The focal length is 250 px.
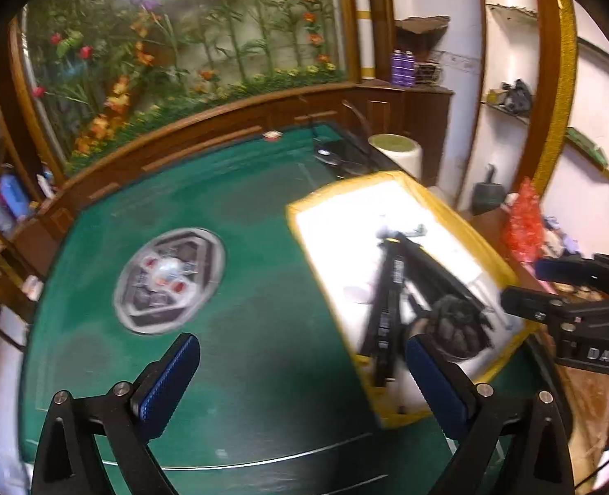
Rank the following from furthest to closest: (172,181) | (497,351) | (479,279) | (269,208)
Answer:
1. (172,181)
2. (269,208)
3. (479,279)
4. (497,351)

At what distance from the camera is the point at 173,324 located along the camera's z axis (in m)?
0.26

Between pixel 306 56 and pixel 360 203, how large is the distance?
120.0 cm

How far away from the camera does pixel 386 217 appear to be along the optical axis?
306 millimetres

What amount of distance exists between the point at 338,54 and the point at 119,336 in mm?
1481

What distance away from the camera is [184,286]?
303mm

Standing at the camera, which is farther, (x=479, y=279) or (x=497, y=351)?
(x=479, y=279)

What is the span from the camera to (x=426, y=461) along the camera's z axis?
0.453ft

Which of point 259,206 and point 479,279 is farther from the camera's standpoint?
point 259,206

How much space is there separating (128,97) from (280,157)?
41.84 inches

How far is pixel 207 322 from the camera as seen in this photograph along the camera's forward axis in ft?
0.86

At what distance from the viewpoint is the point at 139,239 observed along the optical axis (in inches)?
15.32

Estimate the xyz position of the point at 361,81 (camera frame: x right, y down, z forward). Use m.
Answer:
(0.315, -0.928, 1.161)

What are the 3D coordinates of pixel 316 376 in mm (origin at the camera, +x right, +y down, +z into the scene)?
(11, 119, 212)

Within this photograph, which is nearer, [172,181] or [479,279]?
[479,279]

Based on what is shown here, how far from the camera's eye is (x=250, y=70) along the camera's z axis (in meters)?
1.04

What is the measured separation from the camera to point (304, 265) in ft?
1.00

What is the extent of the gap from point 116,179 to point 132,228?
996 millimetres

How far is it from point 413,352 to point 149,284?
1.140ft

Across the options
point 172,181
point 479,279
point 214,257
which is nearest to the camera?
point 479,279

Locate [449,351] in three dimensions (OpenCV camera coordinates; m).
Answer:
(0.121, 0.084, 0.170)

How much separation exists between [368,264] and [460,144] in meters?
1.48

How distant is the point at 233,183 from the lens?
0.47 meters
